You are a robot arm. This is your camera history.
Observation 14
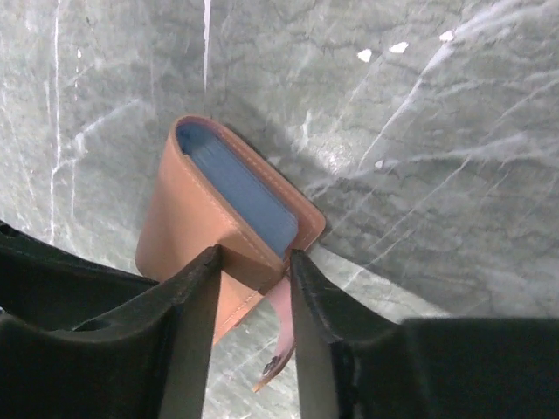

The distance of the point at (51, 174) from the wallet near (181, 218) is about 197 mm.
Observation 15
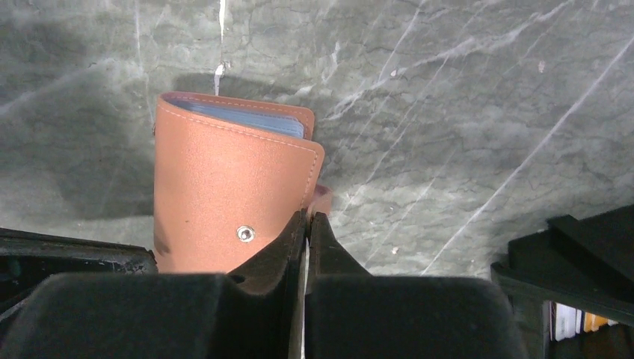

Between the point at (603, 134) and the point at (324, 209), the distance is 171 mm.
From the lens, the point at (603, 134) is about 189 mm away.
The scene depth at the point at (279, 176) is 144 mm.
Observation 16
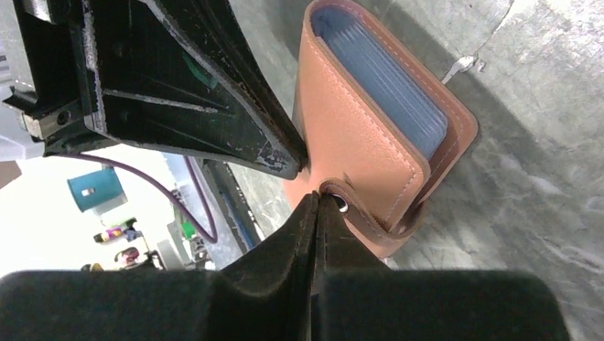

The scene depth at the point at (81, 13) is 136 mm.
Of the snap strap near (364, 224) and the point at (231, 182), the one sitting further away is the point at (231, 182).
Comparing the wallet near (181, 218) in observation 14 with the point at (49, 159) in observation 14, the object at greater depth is the point at (49, 159) in observation 14.
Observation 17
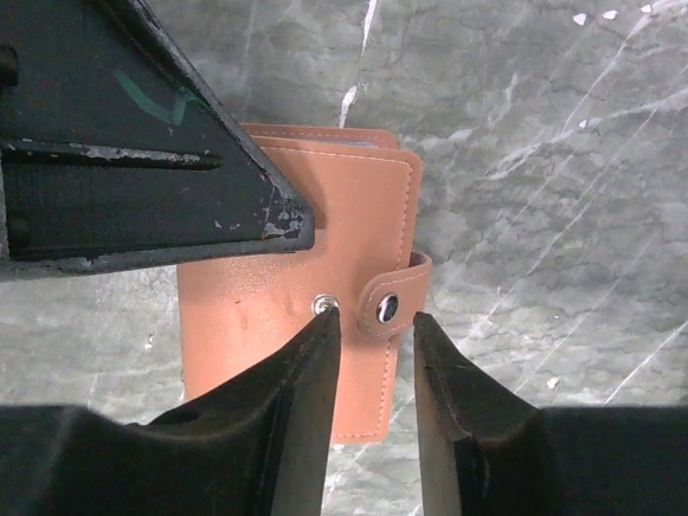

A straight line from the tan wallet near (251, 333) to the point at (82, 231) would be 71 mm long.
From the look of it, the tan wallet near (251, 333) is 173 mm from the camera.
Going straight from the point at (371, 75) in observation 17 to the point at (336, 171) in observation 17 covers 41 mm.
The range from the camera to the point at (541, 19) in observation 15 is 159 mm.
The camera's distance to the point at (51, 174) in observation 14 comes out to 296 mm.
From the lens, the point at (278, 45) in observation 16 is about 211 mm away.
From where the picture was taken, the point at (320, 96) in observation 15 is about 163 mm away.
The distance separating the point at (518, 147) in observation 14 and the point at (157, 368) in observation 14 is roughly 105 mm.
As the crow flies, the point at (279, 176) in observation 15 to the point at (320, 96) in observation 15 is 48 mm.
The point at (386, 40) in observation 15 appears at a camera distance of 155 mm.
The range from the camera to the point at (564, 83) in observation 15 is 173 mm.
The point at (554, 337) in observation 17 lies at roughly 208 mm from the camera.
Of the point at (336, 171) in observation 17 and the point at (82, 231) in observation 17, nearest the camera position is the point at (82, 231) in observation 17.
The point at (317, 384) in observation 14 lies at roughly 73 mm from the camera.
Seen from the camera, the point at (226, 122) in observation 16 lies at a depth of 164 mm.
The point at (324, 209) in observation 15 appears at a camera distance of 175 mm.
